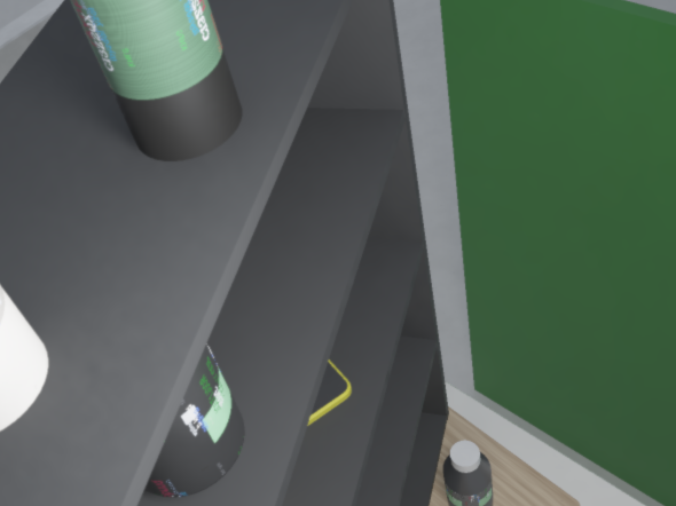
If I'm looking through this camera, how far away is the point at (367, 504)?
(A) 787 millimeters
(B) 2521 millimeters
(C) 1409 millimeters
A

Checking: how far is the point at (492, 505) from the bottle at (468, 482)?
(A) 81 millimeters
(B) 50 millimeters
A

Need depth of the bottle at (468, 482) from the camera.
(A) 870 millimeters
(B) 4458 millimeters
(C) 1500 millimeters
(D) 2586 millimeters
A

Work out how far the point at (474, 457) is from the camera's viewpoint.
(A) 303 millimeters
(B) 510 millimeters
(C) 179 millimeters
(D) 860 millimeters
D

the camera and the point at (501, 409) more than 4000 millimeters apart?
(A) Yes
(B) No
B

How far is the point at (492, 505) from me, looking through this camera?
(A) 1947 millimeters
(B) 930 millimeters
B

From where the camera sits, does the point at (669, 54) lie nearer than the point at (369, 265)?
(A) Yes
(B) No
B

